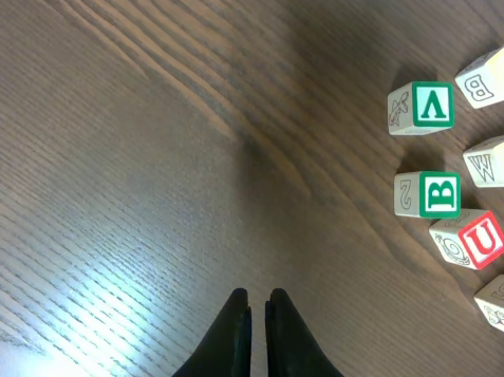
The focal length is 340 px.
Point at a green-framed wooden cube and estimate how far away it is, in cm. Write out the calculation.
Pixel: (427, 190)
Endpoints: (427, 171), (427, 218)
Apparent size = 218 − 171 = 47 px
True size ≈ 3.0 cm
Distance from the camera = focal length × true size ÷ apparent size = 340 × 3.0 ÷ 47 = 21.7 cm
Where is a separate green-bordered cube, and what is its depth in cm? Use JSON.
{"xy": [423, 100], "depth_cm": 22.4}
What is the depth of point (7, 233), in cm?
21.3
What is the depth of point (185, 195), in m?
0.230
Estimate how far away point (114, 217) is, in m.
0.223
